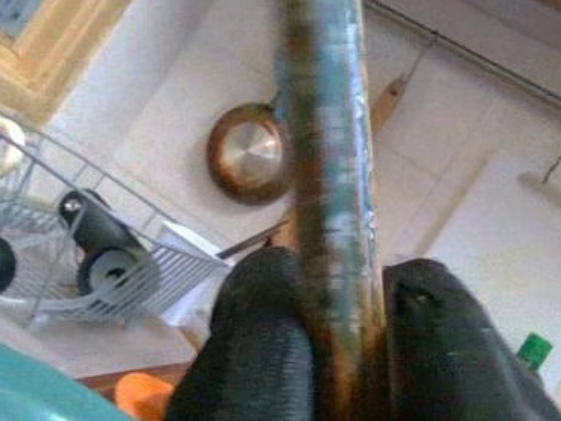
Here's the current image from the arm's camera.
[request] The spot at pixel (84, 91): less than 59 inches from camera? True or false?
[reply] True.
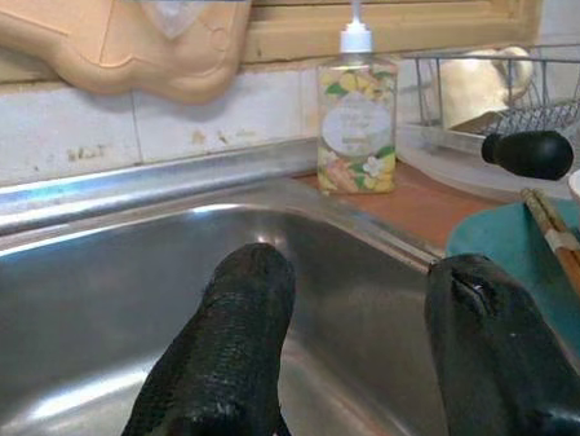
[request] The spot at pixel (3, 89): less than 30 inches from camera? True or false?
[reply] True.
